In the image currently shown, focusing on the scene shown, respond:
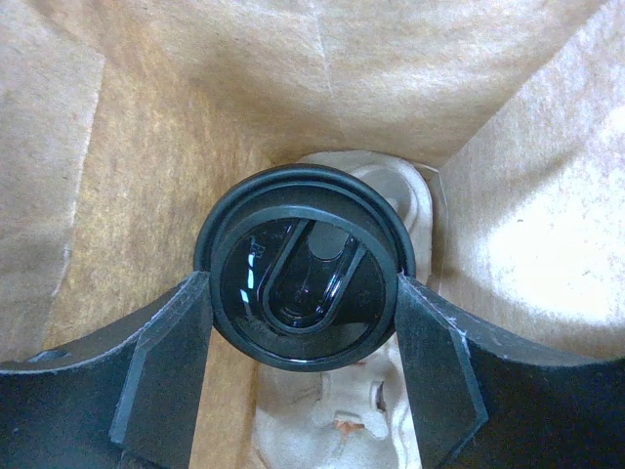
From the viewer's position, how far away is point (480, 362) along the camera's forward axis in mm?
73

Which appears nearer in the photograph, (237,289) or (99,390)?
(99,390)

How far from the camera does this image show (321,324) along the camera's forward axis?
0.475 feet

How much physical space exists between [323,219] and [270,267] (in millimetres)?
28

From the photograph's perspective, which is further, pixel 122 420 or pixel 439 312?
pixel 439 312

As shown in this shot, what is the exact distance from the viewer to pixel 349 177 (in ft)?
0.462

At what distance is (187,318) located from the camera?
11.0cm

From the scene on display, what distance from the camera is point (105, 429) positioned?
6.7 centimetres

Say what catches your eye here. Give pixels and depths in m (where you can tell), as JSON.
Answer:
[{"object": "takeout coffee", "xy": [305, 267], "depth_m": 0.143}, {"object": "pale pulp tray", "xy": [415, 200]}]

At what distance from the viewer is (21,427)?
0.170 ft

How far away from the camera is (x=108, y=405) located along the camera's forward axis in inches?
2.66

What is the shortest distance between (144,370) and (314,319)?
74mm

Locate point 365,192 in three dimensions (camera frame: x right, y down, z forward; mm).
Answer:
(19, -16, 142)

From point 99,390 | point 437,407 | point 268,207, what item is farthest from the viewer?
point 268,207

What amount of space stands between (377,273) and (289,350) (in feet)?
0.148

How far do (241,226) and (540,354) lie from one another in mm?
92

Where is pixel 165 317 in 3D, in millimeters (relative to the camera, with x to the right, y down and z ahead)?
(-38, 21, 99)

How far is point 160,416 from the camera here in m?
0.091
